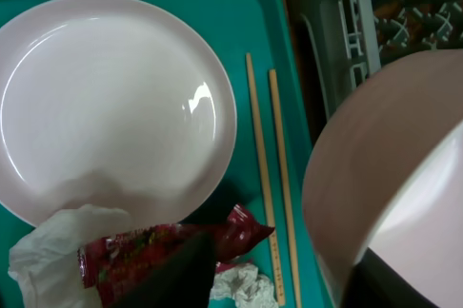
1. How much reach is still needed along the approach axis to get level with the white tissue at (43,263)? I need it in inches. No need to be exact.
3 inches
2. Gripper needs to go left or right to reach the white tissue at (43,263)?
Left
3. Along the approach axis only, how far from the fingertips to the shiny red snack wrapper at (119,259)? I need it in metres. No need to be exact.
0.08 metres
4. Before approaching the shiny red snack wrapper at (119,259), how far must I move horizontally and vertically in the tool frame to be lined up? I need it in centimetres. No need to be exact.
Left by 11 centimetres and down by 10 centimetres
